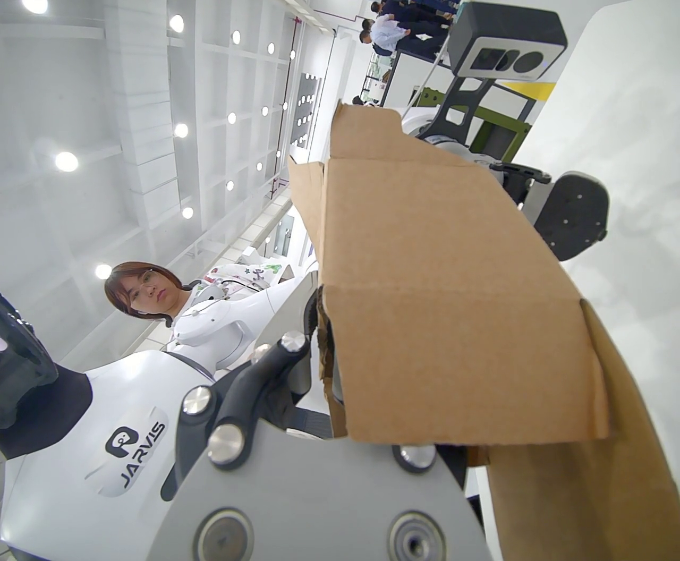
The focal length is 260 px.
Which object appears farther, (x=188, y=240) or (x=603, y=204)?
(x=188, y=240)

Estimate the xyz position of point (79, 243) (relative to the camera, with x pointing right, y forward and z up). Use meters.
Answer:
(-3.863, 3.555, 0.318)

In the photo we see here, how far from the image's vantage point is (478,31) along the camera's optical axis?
136 mm

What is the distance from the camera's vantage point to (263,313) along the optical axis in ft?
1.736

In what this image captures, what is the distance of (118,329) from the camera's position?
156.52 inches

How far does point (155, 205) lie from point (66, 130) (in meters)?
1.627

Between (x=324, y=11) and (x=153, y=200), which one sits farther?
(x=324, y=11)

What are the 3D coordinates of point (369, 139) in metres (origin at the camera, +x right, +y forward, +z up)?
(0.017, 0.127, 0.063)

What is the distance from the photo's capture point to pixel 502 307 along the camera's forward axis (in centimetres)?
6.8

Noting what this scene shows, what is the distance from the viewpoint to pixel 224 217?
6129 mm

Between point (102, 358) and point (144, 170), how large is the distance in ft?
10.482

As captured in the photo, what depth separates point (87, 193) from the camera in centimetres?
350.9

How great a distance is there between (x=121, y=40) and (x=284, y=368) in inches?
201.67

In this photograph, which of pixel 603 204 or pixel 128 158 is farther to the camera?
pixel 128 158

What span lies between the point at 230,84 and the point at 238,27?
95.4cm

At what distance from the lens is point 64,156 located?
3.040m

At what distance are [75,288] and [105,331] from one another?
840mm

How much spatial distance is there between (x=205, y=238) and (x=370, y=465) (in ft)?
21.276

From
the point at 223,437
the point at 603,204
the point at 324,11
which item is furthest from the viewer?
the point at 324,11

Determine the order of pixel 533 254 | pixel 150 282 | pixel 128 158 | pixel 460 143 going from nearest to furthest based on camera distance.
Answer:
pixel 533 254 → pixel 460 143 → pixel 150 282 → pixel 128 158

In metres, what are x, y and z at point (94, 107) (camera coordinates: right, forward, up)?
(-3.362, 3.221, 2.187)

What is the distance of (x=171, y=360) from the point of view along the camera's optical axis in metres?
0.393

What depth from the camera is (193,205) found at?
5153 mm
